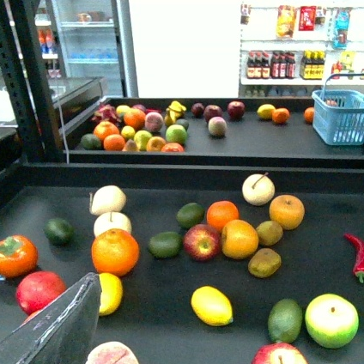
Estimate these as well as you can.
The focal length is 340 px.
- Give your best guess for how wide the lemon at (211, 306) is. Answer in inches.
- approx. 3.5 in
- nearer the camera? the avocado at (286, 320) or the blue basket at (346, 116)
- the avocado
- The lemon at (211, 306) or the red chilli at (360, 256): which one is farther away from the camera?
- the red chilli
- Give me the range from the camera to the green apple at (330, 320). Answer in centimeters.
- approx. 54.9 cm
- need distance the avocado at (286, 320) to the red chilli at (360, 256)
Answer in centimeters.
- approx. 27.9 cm
